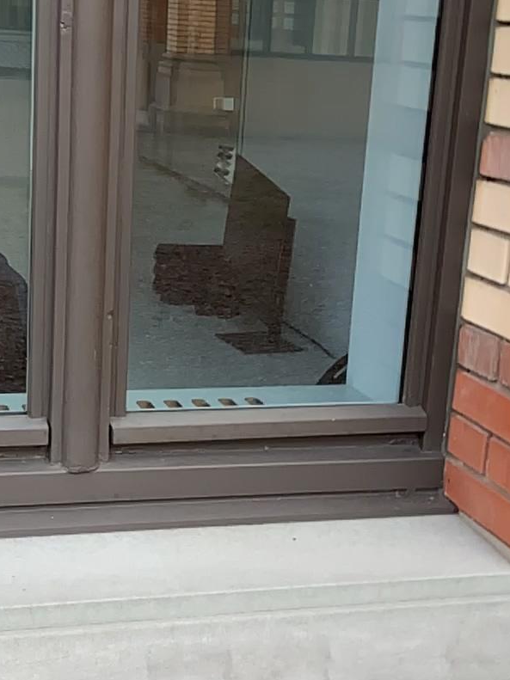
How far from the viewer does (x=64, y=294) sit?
1816 millimetres

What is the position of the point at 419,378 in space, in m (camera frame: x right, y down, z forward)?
(0.25, 0.06, 2.08)

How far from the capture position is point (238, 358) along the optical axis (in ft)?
12.4

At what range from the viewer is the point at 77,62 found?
178 cm

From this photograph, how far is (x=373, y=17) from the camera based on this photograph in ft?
11.3

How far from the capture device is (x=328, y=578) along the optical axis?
1.83 meters

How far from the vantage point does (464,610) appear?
6.01 feet

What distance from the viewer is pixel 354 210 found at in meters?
3.53

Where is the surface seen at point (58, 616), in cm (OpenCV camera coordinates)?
(-24, 34, 168)

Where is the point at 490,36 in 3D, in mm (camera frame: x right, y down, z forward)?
(315, -407, 1850)

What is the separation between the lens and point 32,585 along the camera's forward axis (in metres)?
1.70

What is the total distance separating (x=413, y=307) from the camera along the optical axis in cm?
207
